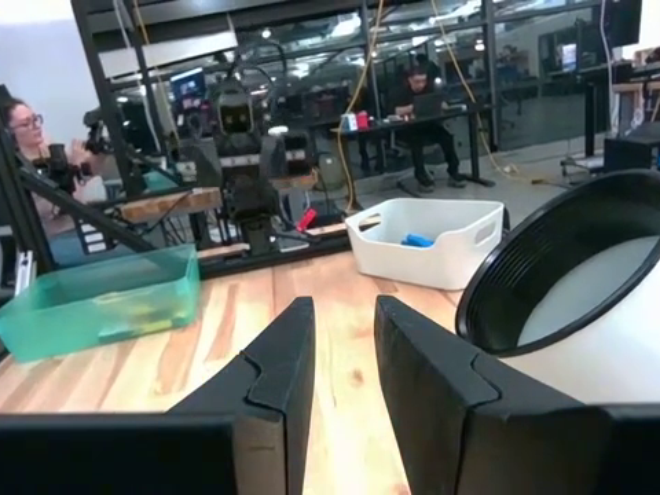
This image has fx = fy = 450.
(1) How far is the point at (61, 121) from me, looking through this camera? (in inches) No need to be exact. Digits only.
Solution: 103
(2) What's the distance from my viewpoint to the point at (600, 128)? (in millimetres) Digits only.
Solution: 4359
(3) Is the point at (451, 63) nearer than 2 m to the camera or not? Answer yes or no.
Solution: No
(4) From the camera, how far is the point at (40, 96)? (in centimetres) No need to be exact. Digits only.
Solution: 257
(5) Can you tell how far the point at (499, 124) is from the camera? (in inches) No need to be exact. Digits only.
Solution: 183
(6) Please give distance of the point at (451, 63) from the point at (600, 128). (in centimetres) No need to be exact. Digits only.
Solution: 154
